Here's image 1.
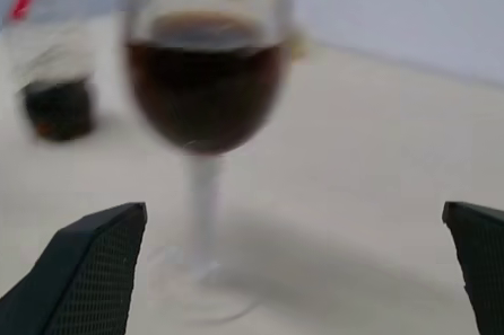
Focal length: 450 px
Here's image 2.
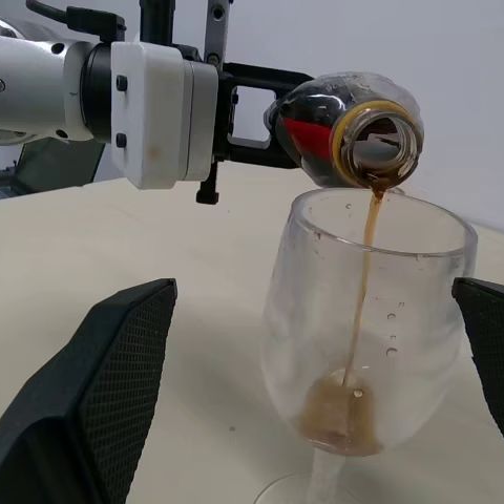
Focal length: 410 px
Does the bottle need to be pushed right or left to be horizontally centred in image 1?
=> right
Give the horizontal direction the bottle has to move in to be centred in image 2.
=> left
